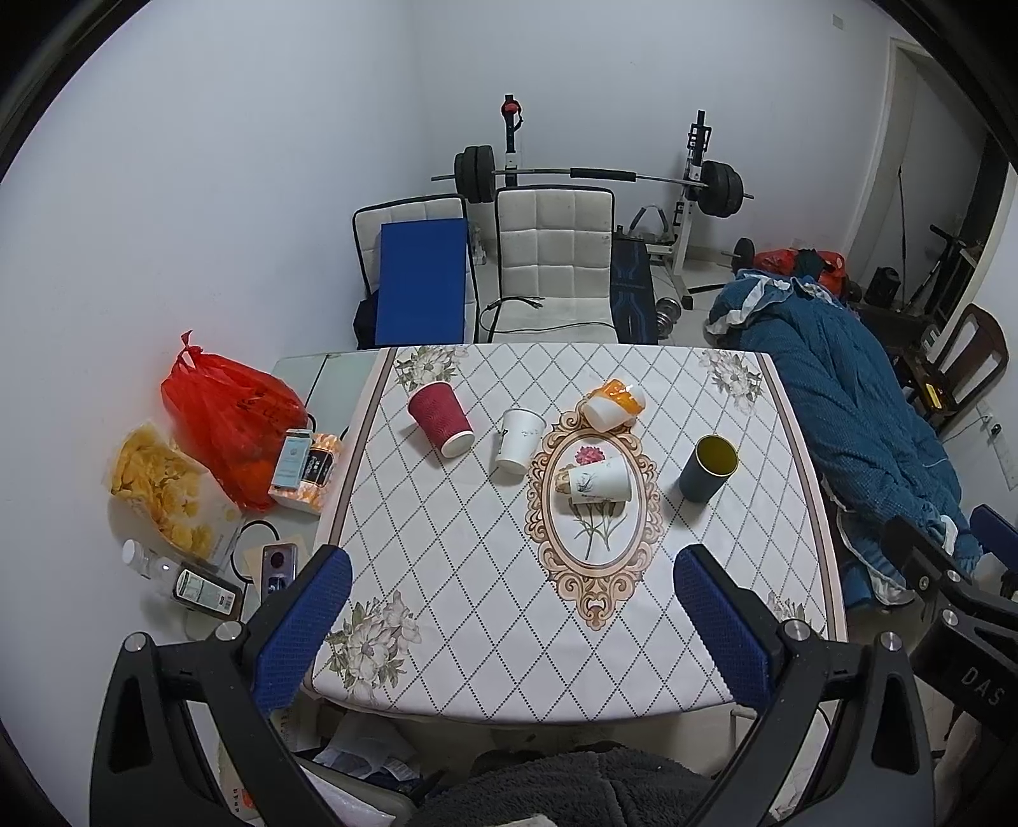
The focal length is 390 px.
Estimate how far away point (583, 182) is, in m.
1.859
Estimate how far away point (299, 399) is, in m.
0.764
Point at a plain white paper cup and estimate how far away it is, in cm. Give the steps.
Pixel: (521, 426)
Edges: (508, 471), (528, 410)
Size in pixels = sqrt((528 - 508)^2 + (471 - 410)^2) = 64 px
Real size ≈ 10.0 cm
Distance = focal length * real size / size in pixels = 390 * 10.0 / 64 = 60.9 cm
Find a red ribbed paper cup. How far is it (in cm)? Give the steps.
Pixel: (436, 409)
Edges: (423, 385), (458, 455)
Size in pixels = sqrt((458 - 423)^2 + (455 - 385)^2) = 78 px
Real size ≈ 13.0 cm
Distance = focal length * real size / size in pixels = 390 * 13.0 / 78 = 65.0 cm
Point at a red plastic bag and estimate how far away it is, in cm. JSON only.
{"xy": [231, 411], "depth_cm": 54.0}
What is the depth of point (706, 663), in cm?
43.1
